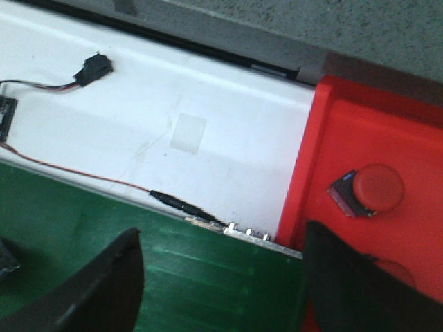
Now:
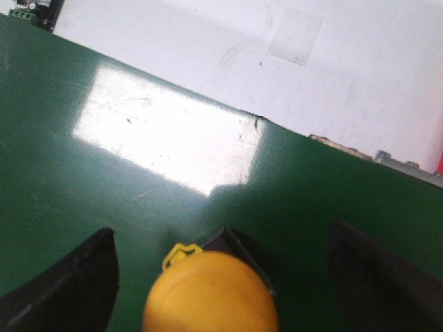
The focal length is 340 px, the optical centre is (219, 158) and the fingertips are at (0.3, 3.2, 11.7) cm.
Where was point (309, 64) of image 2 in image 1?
[199, 153]
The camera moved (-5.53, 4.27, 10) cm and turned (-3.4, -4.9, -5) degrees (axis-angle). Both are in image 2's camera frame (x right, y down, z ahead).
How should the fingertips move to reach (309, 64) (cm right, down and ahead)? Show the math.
In image 1: (199, 153)
Lens distortion: small
Corrected for the turn = (199, 153) rotated by (3.4, 4.9, 5) degrees = (229, 132)
Disparity in x = 229 - 309 = -80 px
Pixels from centre = 229 - 219 = 10 px
Depth = (focal length * move right - pixels from centre * move ahead) / disparity = (340 * (-5.53) - 10 * 10) / (-80) = (-1880.2 - 100) / (-80) = -1980.2 / (-80) = 24.8 cm
Right of the camera = (x - centre x) * depth / focal length = (309 - 219) * 24.8 / 340 = 6.6 cm
Down from the camera = (y - centre y) * depth / focal length = (64 - 158) * 24.8 / 340 = -6.9 cm
From the fingertips = (right, down, depth) - fingertips = (6.6, -6.9, 24.8) - (0.3, 3.2, 11.7) = (6.3, -10.1, 13.1) cm
Between the fingers? no
